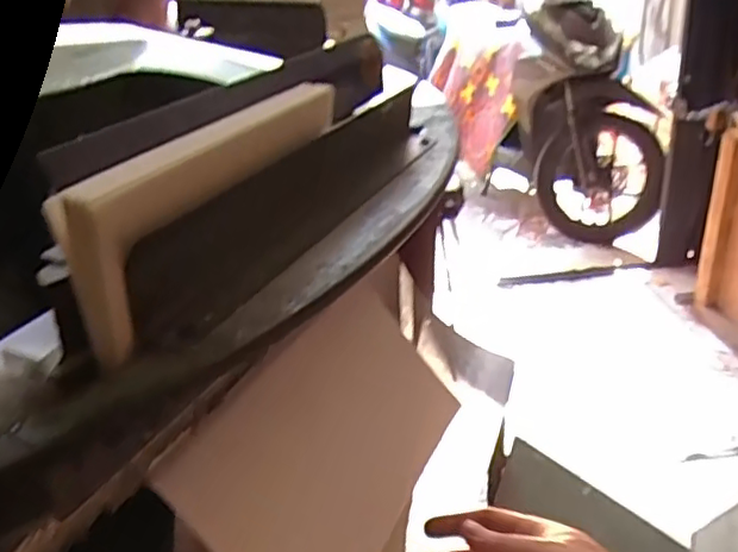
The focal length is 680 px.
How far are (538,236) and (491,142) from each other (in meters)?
0.392

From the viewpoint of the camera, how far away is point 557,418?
1849 millimetres

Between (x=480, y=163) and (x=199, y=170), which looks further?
(x=480, y=163)

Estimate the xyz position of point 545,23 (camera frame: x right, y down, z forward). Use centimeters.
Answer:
(50.6, -72.5, 195.9)

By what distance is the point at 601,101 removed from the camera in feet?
6.548

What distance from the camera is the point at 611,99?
1.993m

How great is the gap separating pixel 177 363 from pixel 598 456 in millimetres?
1577

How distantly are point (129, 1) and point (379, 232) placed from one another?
103.7 centimetres

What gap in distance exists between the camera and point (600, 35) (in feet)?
6.210

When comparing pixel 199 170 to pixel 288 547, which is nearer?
pixel 199 170

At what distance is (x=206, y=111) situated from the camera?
39.0 centimetres

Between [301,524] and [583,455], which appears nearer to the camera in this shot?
[301,524]

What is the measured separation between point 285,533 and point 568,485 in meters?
0.433

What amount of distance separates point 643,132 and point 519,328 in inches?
28.00

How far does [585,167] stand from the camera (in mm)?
2101

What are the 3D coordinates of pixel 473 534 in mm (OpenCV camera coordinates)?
(70, 174, 459)

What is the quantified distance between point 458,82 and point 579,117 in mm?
634

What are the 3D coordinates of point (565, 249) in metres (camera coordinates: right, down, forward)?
(0.610, -0.083, 2.118)

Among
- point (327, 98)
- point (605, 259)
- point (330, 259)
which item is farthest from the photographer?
point (605, 259)

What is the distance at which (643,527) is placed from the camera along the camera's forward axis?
2.581 feet

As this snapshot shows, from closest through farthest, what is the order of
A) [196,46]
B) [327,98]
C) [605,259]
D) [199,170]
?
[199,170], [327,98], [196,46], [605,259]

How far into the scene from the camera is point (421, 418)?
1.794ft

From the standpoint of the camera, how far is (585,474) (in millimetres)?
1689
